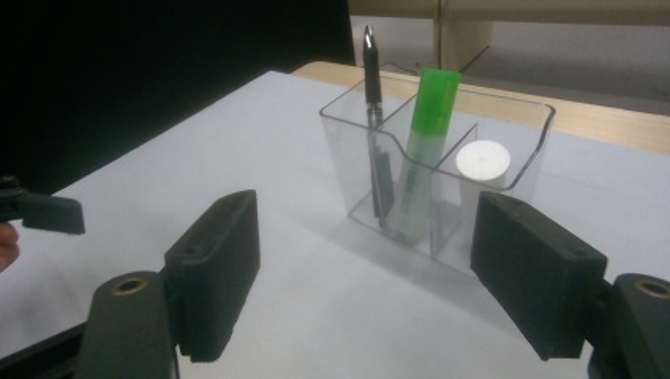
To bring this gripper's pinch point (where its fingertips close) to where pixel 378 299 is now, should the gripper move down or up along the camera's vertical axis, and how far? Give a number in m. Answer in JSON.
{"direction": "down", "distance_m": 0.068}

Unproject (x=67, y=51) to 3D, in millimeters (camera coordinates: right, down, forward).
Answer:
(-554, -287, 706)

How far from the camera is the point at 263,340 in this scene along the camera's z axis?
0.228 metres

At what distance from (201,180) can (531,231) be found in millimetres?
360

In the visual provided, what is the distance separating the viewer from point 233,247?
3.01 inches

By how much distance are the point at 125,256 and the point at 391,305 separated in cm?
24.4

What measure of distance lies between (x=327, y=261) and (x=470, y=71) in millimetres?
1872

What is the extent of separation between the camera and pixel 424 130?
0.225 metres

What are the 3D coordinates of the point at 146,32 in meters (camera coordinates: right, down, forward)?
(-0.449, -0.376, 0.814)

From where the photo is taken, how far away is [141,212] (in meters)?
0.358

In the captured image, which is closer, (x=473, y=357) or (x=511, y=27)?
(x=473, y=357)

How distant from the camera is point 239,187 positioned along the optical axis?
35.7cm

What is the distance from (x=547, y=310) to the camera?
0.071 metres

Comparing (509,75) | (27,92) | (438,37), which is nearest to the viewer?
(27,92)

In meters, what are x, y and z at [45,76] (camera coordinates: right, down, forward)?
(-0.587, -0.229, 0.692)

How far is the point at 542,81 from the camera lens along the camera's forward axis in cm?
164.6

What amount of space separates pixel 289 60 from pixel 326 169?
96.8 cm

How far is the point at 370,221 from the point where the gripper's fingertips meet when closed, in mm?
166

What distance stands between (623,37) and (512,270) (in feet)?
7.964

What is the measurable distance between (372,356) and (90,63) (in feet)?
2.813

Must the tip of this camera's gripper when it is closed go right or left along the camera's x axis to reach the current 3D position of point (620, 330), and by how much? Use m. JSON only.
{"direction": "right", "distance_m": 0.039}

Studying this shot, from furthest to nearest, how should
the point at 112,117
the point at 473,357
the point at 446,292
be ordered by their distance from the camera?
the point at 112,117 > the point at 446,292 > the point at 473,357

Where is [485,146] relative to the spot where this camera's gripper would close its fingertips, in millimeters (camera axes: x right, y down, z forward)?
(74, -30, 75)

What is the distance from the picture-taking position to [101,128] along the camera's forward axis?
79.6 cm

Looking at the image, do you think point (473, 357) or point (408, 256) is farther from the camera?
point (408, 256)

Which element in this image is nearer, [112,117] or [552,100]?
[552,100]

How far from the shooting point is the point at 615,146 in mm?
297
